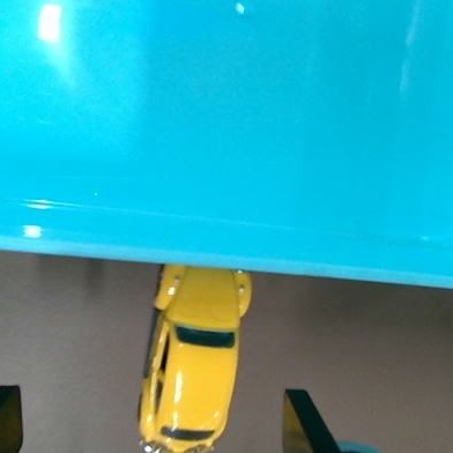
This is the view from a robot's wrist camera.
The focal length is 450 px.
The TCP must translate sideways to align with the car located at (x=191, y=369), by 0.014 meters to the right.
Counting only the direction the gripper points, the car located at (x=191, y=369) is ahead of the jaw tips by 0.055 meters.
